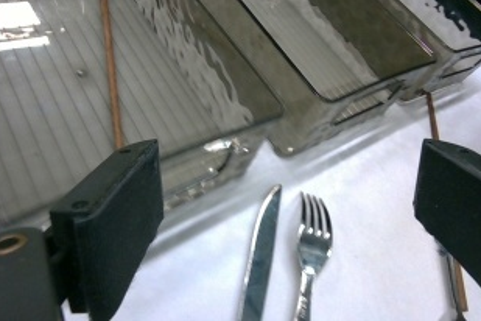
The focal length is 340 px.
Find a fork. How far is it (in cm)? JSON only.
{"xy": [315, 245], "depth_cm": 22.7}
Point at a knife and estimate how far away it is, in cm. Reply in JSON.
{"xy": [259, 262], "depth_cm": 21.9}
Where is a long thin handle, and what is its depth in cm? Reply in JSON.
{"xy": [305, 285], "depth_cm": 21.9}
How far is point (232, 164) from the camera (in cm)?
21.8
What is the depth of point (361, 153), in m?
0.312
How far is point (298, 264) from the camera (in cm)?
23.2
